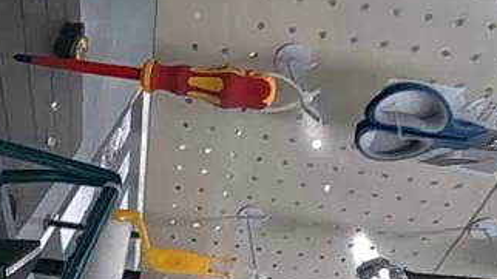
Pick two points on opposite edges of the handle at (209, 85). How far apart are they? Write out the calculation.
Physical size ≈ 9.9 cm
Endpoints: (141, 80), (275, 90)
Size in the image = √((275 − 141)² + (90 − 80)²) = 134 px
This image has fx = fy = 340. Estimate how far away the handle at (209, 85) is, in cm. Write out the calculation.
Depth = focal length × physical size ÷ size in the image = 340 × 9.9 ÷ 134 = 25.1 cm
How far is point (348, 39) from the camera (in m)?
0.31
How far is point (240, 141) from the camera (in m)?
0.37
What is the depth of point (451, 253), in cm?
43.1
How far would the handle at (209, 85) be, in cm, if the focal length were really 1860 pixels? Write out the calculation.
Depth = focal length × physical size ÷ size in the image = 1860 × 9.9 ÷ 134 = 137.4 cm
